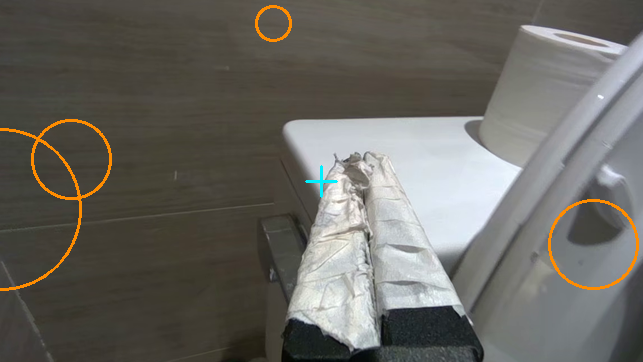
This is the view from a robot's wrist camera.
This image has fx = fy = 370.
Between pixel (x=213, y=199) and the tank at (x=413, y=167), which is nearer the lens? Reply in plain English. Between the tank at (x=413, y=167) and pixel (x=213, y=199), the one more in the foreground is the tank at (x=413, y=167).
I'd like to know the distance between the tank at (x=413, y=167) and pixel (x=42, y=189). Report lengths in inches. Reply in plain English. The estimated distance from pixel (x=42, y=189) to the tank at (x=413, y=167) is 16.0 inches.
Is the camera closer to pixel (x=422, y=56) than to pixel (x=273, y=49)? no
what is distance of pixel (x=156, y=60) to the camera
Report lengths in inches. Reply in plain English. Looking through the camera, pixel (x=156, y=60) is about 15.4 inches away.
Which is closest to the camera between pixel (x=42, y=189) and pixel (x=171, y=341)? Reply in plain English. For pixel (x=42, y=189) versus pixel (x=171, y=341), closer to the camera is pixel (x=42, y=189).
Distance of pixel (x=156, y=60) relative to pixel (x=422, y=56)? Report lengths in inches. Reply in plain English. Straight-line distance, pixel (x=422, y=56) to pixel (x=156, y=60): 13.6 inches.
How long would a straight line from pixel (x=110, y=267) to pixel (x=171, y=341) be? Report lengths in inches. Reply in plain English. The actual distance between pixel (x=110, y=267) and pixel (x=171, y=341) is close to 7.7 inches.
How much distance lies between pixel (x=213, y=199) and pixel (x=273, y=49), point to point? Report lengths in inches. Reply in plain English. Between pixel (x=213, y=199) and pixel (x=273, y=49), the distance is 8.4 inches.
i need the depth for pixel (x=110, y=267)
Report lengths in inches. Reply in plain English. Seen from the camera, pixel (x=110, y=267) lies at a depth of 19.6 inches.
